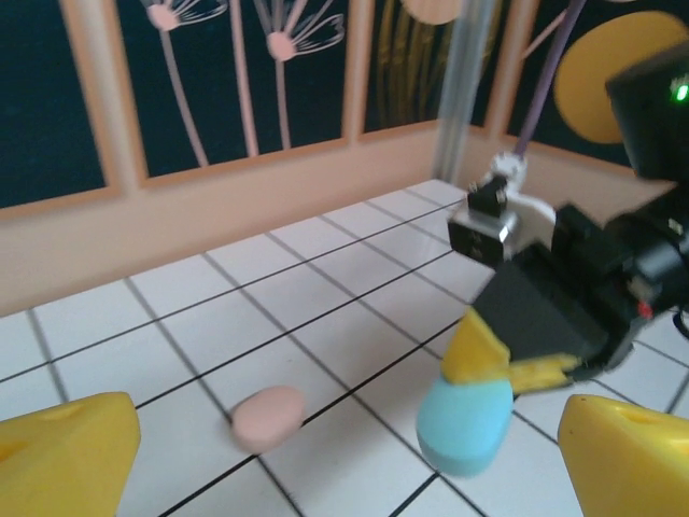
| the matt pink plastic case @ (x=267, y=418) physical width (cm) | 6 |
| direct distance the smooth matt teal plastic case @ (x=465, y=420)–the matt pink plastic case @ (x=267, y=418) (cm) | 18 |
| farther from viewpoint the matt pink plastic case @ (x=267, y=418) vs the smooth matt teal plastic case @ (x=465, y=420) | matt pink plastic case |
